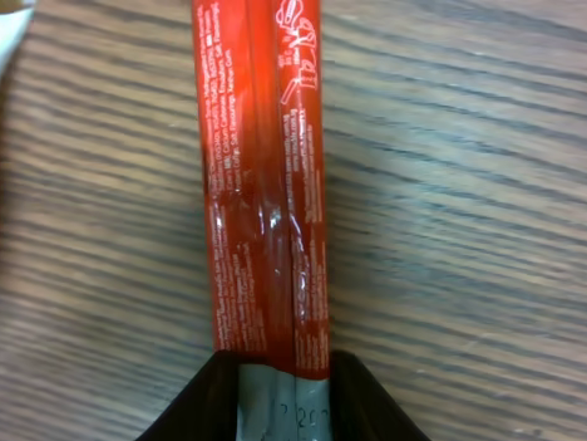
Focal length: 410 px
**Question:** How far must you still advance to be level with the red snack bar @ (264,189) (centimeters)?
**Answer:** 0.9 cm

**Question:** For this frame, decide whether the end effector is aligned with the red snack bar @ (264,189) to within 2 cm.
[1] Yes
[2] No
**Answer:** 2

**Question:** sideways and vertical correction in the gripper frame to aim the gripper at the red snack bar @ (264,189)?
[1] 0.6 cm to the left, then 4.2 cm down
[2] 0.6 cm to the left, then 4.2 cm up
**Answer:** 2

